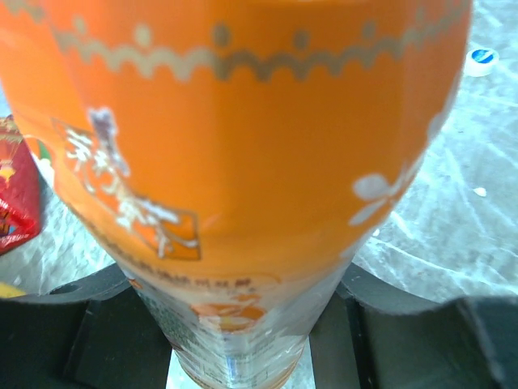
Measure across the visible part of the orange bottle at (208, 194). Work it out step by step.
Actual size ≈ 5.8 cm
Edge pixels: (59, 194), (401, 194)
Size in pixels = 401 − 59 = 342 px
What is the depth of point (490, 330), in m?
0.033
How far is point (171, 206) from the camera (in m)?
0.045
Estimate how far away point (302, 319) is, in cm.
8.3
